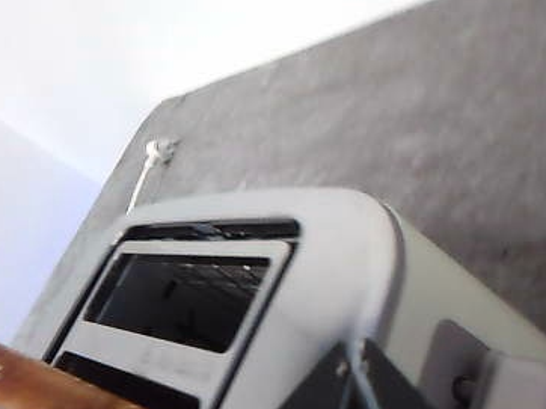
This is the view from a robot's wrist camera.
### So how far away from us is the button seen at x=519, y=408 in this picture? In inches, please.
7.5

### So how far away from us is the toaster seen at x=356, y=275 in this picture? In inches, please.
8.1

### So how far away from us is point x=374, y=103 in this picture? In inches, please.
25.0

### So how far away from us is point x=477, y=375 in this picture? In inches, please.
8.4

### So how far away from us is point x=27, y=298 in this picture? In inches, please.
43.9

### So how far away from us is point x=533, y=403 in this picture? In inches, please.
7.4

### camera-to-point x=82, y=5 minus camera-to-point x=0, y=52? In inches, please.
-8.0

